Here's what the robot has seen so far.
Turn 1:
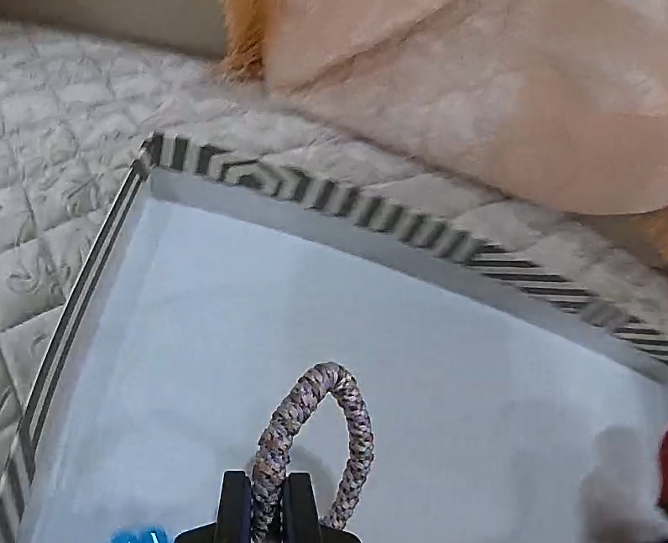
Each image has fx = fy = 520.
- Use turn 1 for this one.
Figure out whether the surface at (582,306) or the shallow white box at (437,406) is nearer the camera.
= shallow white box at (437,406)
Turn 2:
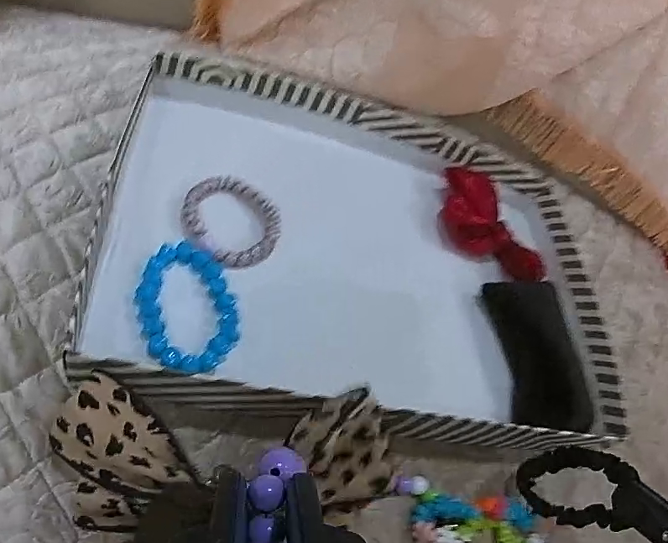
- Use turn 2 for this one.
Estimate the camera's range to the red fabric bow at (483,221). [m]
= 0.358
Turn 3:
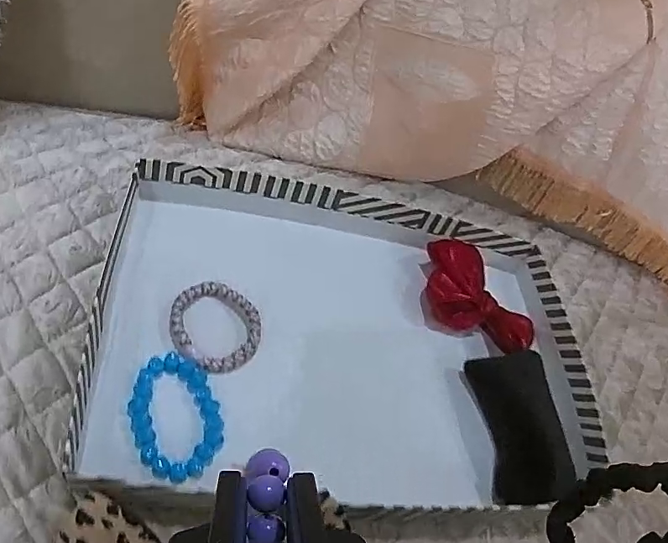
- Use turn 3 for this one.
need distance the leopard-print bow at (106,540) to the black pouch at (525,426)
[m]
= 0.251
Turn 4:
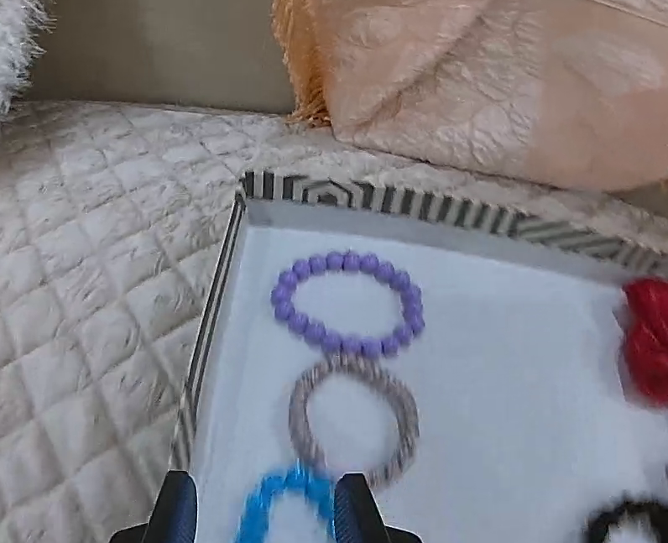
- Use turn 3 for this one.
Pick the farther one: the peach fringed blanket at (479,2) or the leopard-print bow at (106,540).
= peach fringed blanket
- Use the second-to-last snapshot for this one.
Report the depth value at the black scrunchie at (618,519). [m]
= 0.314
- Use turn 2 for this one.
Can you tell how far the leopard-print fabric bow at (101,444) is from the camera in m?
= 0.164
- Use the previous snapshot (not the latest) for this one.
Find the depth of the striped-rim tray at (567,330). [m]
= 0.372
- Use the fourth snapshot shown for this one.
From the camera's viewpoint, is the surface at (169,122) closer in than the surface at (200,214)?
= Nope.
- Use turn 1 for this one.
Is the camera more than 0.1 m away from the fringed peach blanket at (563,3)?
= Yep.
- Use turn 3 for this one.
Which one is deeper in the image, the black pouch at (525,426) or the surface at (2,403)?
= black pouch at (525,426)
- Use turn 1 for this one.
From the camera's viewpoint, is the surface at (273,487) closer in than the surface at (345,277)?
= Yep.
